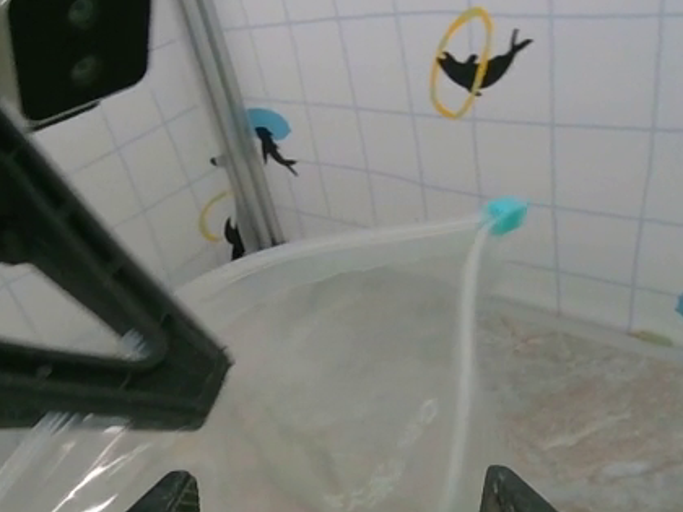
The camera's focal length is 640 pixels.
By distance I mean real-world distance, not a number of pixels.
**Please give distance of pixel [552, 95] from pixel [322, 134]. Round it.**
28 cm.

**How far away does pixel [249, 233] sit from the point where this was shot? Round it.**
89 cm.

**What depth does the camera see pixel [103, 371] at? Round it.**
12 cm.

